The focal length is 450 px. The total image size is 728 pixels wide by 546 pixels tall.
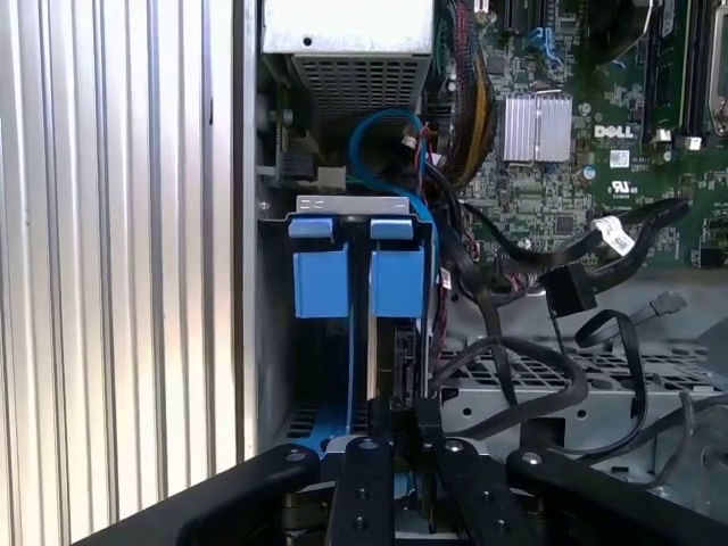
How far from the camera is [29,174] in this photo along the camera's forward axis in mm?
338

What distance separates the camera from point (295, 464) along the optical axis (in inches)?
4.00

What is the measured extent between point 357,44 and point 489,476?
0.146 m

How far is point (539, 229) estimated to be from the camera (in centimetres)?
30.8

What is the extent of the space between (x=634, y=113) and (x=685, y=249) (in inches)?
3.96

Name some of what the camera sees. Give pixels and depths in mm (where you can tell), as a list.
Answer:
- blue cable (355, 150)
- disk (370, 298): 181 mm
- perforated cage (547, 393): 238 mm

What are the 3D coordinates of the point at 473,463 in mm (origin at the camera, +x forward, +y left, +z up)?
(105, -26, -43)

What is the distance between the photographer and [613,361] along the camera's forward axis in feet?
0.983

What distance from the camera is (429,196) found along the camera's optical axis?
237mm

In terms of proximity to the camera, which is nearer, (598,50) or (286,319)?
(286,319)

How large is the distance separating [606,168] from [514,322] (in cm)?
12.2

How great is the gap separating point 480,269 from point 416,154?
0.407ft

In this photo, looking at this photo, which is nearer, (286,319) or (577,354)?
(286,319)

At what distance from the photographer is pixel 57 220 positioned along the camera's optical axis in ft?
1.115

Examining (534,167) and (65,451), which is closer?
(534,167)

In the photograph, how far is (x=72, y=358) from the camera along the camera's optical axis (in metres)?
0.347

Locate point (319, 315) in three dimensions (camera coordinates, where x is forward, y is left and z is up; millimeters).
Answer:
(178, 18, -15)

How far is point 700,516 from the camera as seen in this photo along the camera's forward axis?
81 millimetres
